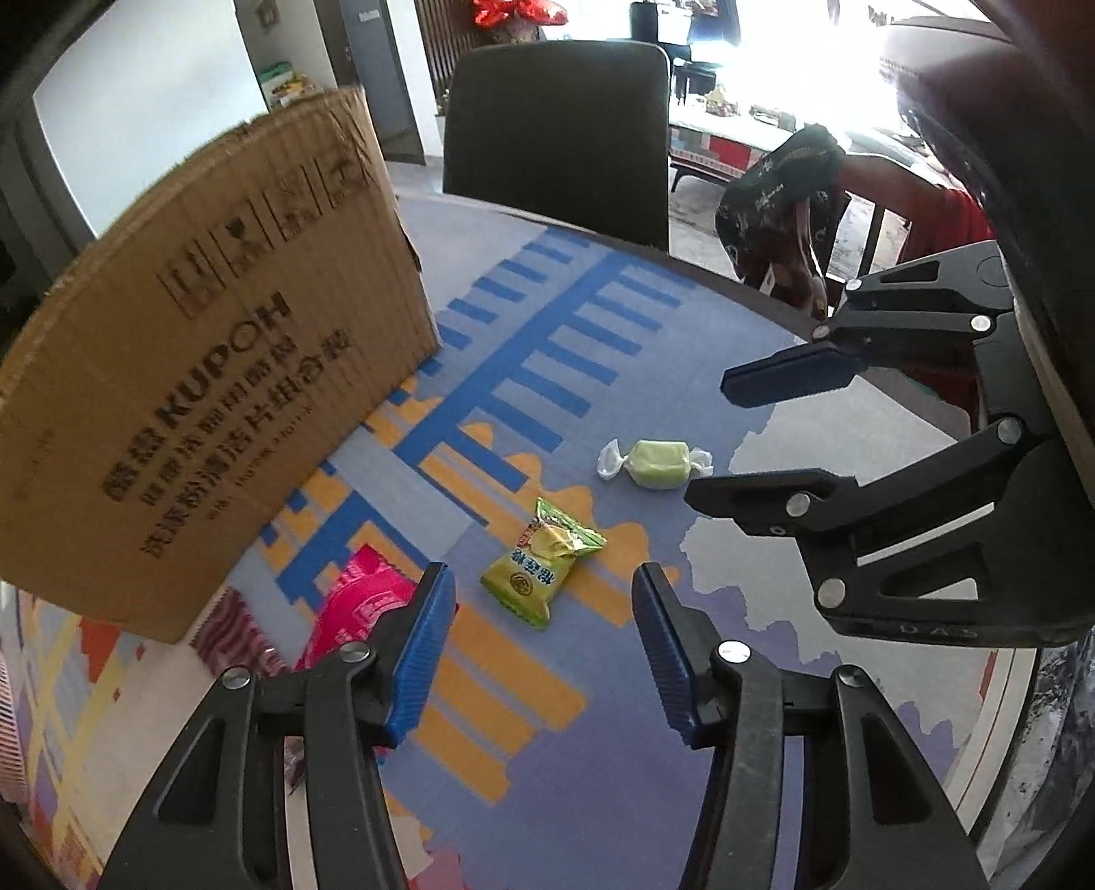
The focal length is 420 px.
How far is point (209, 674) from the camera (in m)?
0.143
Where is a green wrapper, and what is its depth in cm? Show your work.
Location: (522, 579)
Edges: (509, 608), (573, 518)
Apparent span = sqrt((573 - 509)^2 + (608 - 518)^2) = 110 px
Real span ≈ 4.2 cm
Distance = focal length * real span / apparent span = 420 * 4.2 / 110 = 16.0 cm
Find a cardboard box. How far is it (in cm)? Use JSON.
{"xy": [237, 322], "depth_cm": 11.4}
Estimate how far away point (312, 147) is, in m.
0.095
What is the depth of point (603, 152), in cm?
48.6
